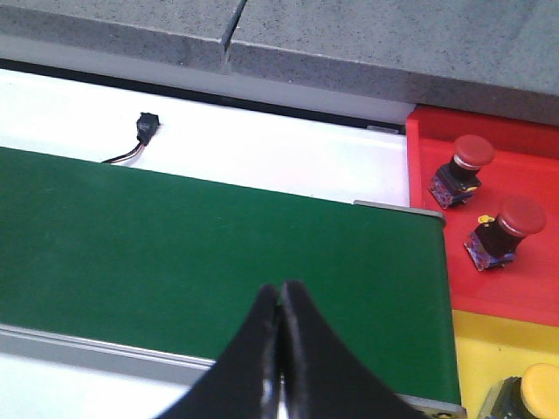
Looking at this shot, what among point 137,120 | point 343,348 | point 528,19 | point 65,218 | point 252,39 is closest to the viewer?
point 343,348

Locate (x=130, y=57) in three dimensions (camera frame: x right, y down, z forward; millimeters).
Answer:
(-167, -163, 495)

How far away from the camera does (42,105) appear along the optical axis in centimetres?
51.4

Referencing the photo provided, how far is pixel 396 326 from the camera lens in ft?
0.999

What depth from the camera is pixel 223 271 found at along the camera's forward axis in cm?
32.0

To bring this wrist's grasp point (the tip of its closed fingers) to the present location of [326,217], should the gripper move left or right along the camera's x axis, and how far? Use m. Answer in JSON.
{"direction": "right", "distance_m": 0.038}

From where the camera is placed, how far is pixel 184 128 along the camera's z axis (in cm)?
50.6

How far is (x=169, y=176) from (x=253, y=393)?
31.9 cm

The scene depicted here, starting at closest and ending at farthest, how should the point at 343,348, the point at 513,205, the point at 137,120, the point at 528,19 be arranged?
the point at 343,348, the point at 513,205, the point at 137,120, the point at 528,19

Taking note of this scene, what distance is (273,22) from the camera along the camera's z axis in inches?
19.03

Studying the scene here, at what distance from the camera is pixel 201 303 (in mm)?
305

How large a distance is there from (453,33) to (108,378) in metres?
0.493

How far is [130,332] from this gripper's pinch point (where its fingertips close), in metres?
0.207

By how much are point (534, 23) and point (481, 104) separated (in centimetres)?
15.9

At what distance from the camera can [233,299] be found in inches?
12.12

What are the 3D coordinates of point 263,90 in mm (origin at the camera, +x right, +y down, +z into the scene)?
(-16, -130, 513)

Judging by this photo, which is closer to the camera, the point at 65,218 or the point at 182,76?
the point at 65,218

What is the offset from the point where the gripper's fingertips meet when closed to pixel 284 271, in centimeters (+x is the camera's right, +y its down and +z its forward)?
(0.3, 2.3, 20.8)

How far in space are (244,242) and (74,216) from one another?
0.135 meters

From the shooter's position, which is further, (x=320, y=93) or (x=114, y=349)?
(x=320, y=93)

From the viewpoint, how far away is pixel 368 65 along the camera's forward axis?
44.9 centimetres

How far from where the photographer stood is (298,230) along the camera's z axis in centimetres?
34.7

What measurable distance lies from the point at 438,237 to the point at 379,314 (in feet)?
0.292

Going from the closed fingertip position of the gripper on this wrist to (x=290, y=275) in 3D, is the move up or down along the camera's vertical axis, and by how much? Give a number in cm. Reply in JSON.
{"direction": "down", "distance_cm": 2.5}

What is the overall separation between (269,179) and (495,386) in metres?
0.277

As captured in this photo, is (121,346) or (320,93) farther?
(320,93)

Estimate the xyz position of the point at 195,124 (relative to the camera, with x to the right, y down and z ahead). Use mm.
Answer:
(-97, -89, 512)
